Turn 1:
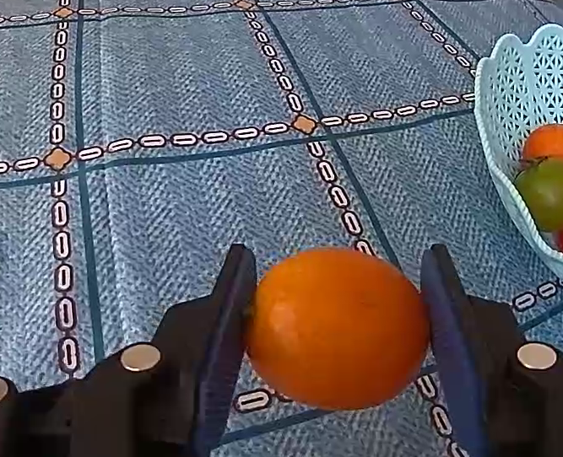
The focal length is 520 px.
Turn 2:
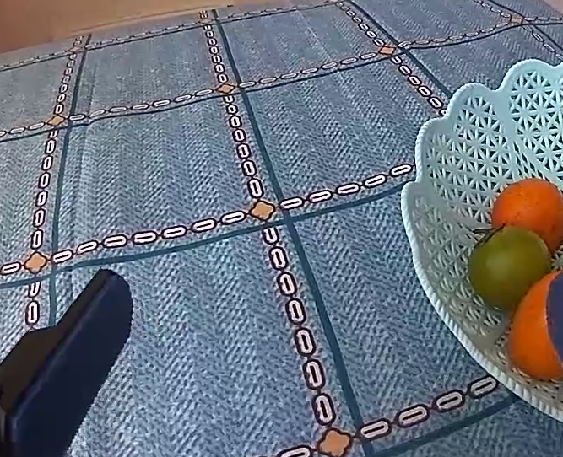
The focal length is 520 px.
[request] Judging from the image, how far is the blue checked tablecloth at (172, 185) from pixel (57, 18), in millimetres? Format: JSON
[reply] {"value_mm": 957}
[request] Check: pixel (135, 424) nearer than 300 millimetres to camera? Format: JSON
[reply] {"value": true}
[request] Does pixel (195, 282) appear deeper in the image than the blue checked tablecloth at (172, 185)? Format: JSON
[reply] {"value": false}
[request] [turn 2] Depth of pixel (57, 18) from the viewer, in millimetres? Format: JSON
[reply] {"value_mm": 1025}
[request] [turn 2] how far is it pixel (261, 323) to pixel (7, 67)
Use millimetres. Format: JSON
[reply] {"value_mm": 372}
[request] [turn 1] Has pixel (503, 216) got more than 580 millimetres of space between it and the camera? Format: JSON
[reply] {"value": false}
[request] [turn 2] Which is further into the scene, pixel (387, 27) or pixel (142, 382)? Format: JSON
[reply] {"value": "pixel (387, 27)"}
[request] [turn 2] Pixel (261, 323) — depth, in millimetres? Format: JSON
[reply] {"value_mm": 234}
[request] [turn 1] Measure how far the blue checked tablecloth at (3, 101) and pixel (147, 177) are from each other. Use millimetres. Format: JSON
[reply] {"value_mm": 97}
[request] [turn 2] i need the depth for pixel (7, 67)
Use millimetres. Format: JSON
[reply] {"value_mm": 430}
